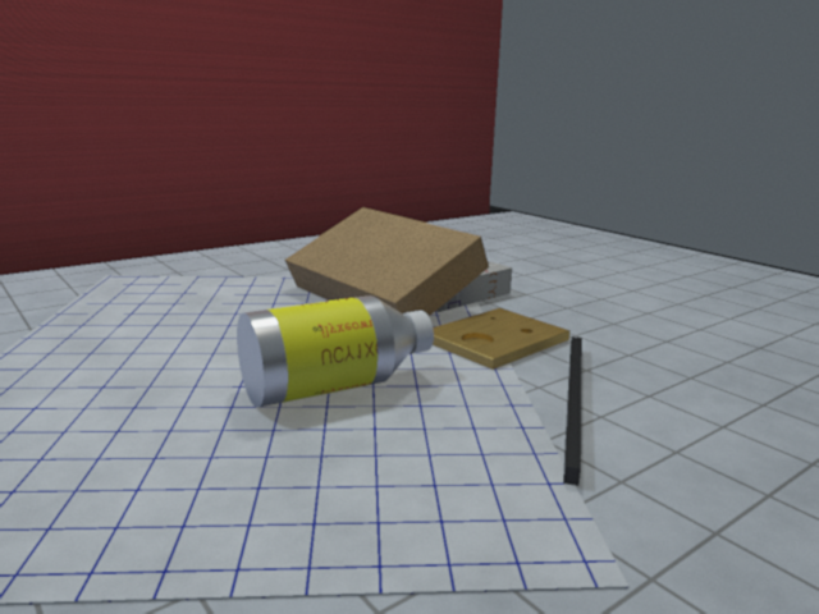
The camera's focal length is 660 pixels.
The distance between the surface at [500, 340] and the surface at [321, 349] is 17.4 cm.
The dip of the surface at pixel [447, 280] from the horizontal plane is 90°.
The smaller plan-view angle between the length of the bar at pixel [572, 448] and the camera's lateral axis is 76°.
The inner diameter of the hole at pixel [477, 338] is 2.7 cm.
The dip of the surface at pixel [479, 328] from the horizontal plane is 2°.
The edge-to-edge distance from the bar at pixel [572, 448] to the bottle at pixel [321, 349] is 9.9 cm.
